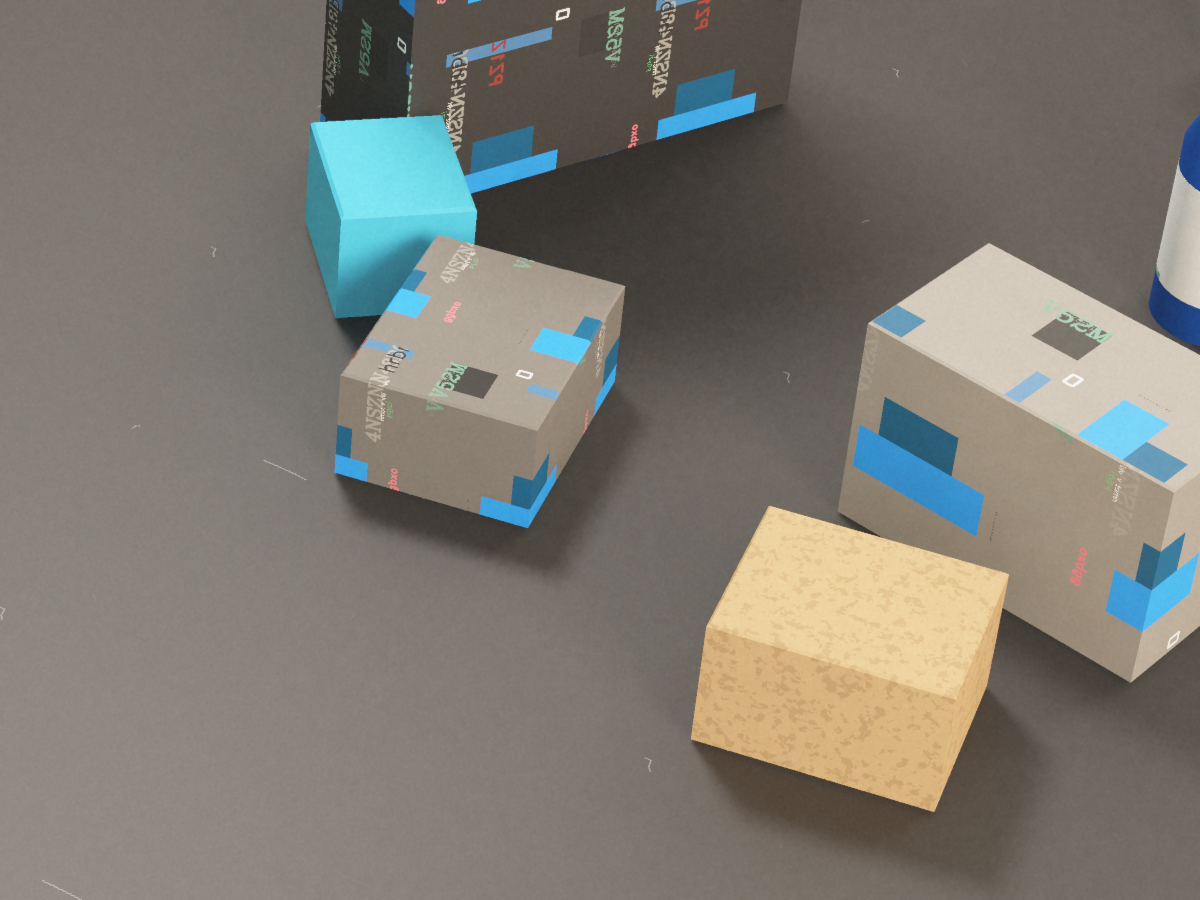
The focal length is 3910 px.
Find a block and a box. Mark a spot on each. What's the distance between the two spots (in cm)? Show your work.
Block: at (381, 205), depth ≈ 129.0 cm
Box: at (1037, 453), depth ≈ 118.1 cm
Gap in the image plane ≈ 22.0 cm
Depth gap = 129.0 - 118.1 = 10.9 cm
Distance = √(gap in the image plane² + depth gap²) = √(22.0² + 10.9²) = 24.6 cm
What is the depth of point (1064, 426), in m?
1.171
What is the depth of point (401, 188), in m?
1.299
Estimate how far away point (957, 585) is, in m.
1.156
